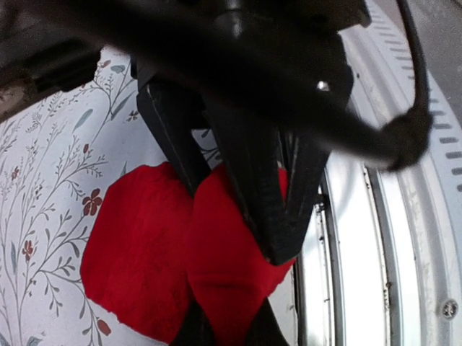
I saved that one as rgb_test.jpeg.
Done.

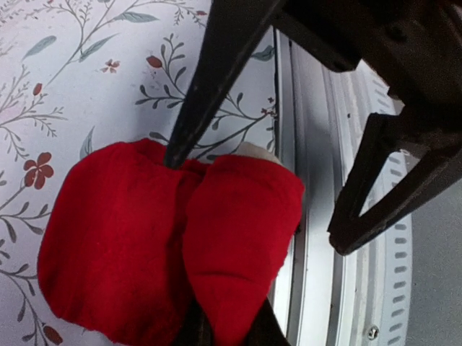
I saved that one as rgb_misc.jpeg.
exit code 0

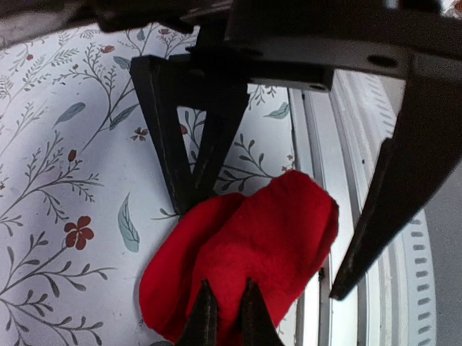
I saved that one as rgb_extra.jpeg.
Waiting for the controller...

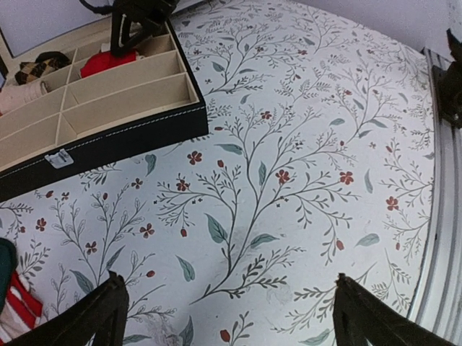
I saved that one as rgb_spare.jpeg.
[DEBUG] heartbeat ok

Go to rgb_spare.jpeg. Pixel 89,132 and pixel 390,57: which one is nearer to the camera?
pixel 89,132
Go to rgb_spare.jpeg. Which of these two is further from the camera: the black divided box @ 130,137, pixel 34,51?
pixel 34,51
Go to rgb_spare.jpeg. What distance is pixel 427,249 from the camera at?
7.9 inches
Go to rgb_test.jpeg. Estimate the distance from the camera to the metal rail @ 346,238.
4.2 inches
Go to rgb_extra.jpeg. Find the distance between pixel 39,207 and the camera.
4.3 inches
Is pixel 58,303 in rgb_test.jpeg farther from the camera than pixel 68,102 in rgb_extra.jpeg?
no
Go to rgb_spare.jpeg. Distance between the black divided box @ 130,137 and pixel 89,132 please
3.4 inches
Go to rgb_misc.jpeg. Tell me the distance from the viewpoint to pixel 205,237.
3.0 inches
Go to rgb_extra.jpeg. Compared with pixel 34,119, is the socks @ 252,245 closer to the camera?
yes
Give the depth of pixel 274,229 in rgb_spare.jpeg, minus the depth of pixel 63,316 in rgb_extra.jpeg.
5.3 inches
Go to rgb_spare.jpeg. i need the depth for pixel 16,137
9.4 inches
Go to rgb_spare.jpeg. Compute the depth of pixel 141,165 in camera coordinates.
10.3 inches
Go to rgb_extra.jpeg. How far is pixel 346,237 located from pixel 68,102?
8.2 inches
